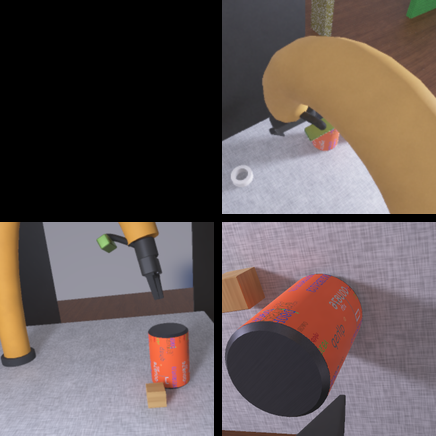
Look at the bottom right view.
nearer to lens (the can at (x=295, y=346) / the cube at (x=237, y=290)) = the can
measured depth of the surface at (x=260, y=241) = 0.28 metres
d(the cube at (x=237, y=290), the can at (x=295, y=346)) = 0.12 metres
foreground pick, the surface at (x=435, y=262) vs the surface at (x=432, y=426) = the surface at (x=435, y=262)
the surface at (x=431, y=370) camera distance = 0.29 metres
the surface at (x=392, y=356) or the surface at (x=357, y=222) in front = the surface at (x=357, y=222)
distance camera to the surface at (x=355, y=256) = 0.26 metres
